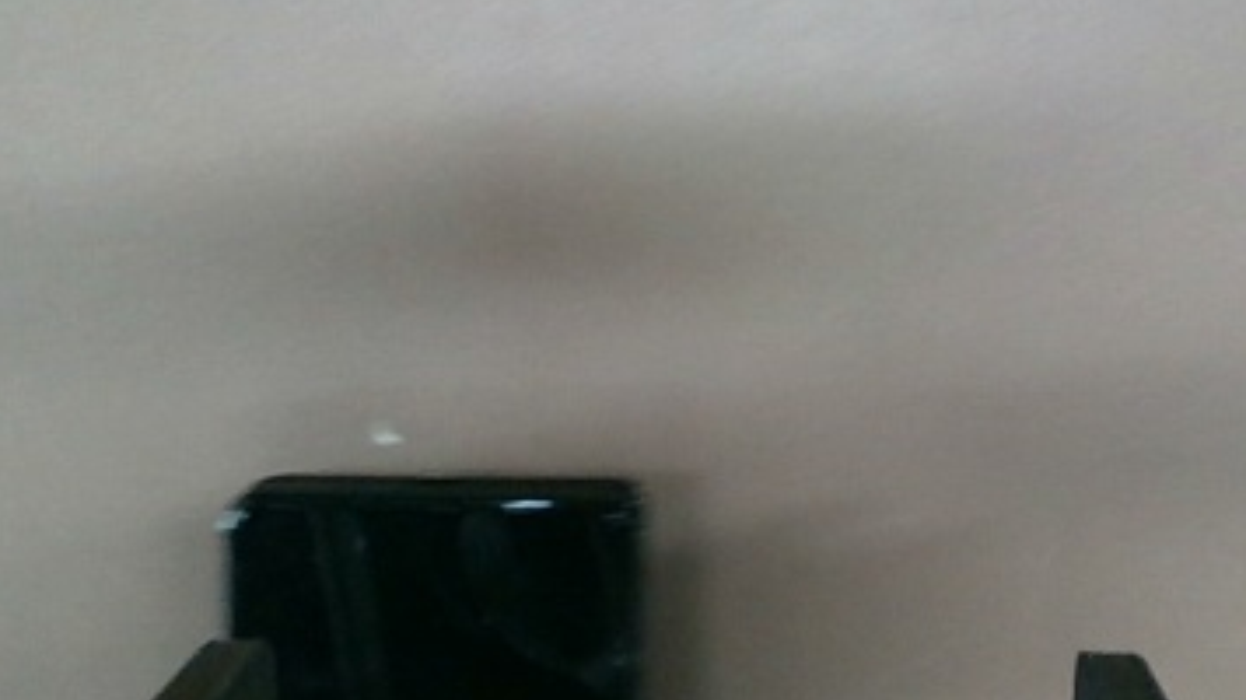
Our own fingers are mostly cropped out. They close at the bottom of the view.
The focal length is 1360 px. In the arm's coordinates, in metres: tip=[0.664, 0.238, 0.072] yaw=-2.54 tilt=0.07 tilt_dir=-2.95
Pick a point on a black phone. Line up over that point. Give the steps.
Black phone: pixel (453, 624)
Going straight down, the gripper lands at: (677, 465)
Gap right in the picture: about -0.039 m
Gap up in the picture: about -0.023 m
Picture right, in the arm's axes = (cos(yaw), sin(yaw)) = (cos(-2.54), sin(-2.54)) = (-0.824, -0.566)
Picture up, in the arm's axes = (-sin(yaw), cos(yaw)) = (0.566, -0.824)
Move = gap right * picture right + gap up * picture up = -0.039 * (-0.824, -0.566) + (-0.023) * (0.566, -0.824) = (0.019, 0.041) m
Goal = tip + move = (0.664, 0.238) + (0.019, 0.041) = (0.683, 0.279) m
Distance to move = sqrt(0.019^2 + 0.041^2) = 0.045 m
Lined up to begin with (within 0.02 m)? 0.045 >= 0.02, so no
